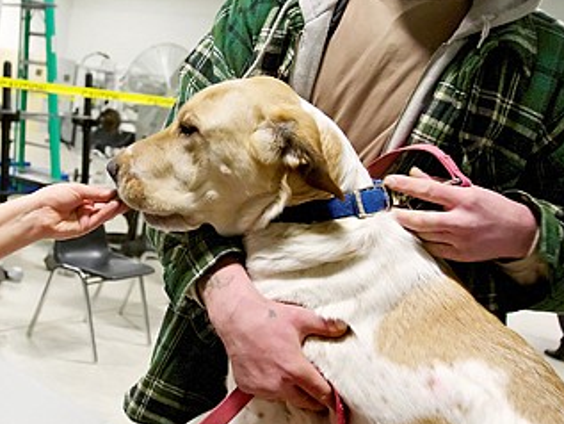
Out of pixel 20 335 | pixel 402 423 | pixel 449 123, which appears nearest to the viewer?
pixel 402 423

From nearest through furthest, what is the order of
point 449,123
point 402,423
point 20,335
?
point 402,423, point 449,123, point 20,335

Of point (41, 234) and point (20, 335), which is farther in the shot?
point (20, 335)

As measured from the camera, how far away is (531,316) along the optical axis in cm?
757

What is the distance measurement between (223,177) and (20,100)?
573 cm

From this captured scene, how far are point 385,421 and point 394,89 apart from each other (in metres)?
0.65

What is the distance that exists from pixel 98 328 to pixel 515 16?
13.4 ft

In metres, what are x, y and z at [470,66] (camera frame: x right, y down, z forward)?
(0.34, -0.27, 1.38)

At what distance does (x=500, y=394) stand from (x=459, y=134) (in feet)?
1.62

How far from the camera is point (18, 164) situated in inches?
267

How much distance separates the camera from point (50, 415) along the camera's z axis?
5.70 ft

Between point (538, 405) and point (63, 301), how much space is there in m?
4.60

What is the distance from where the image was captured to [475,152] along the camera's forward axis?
144 centimetres

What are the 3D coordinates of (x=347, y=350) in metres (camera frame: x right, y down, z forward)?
(0.11, 0.23, 1.23)

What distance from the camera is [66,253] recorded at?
4.21 m

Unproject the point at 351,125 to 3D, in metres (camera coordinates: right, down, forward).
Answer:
(0.14, -0.18, 1.53)

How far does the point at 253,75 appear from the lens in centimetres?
150

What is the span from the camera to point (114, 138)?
6934 mm

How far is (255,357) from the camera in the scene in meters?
1.20

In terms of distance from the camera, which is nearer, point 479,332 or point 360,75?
point 479,332

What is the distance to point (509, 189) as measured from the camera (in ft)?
4.81

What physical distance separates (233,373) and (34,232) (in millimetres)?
449

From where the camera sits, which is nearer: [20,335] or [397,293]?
[397,293]
